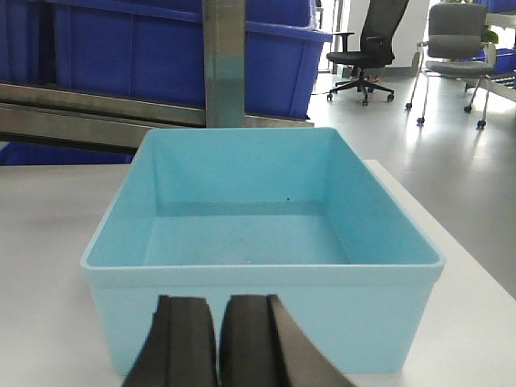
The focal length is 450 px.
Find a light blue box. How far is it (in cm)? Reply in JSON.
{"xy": [219, 214], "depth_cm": 56.3}
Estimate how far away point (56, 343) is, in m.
0.369
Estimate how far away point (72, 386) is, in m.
0.331
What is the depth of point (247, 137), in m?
0.548
